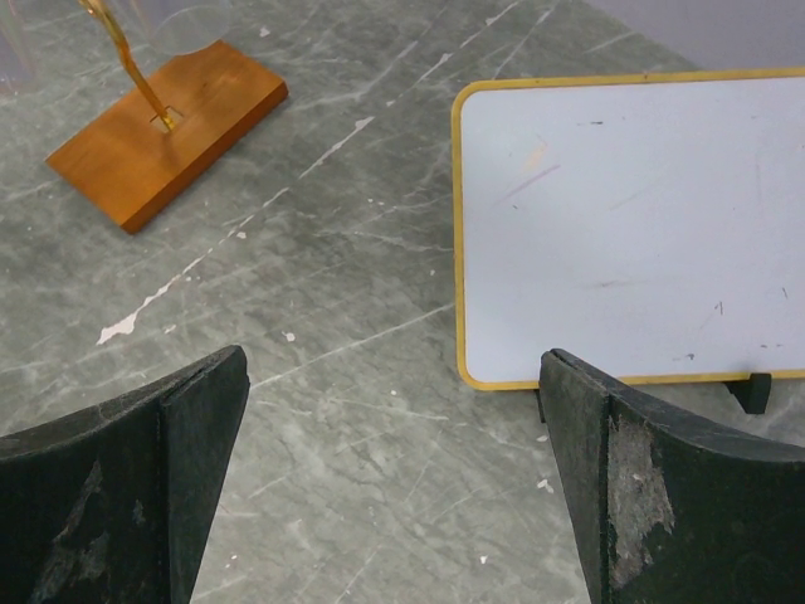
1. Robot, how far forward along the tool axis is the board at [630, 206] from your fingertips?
17.7 centimeters
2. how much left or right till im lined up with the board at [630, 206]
right: 15.0 centimeters
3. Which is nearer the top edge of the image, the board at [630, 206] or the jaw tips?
the board at [630, 206]
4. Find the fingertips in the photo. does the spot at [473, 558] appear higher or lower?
lower
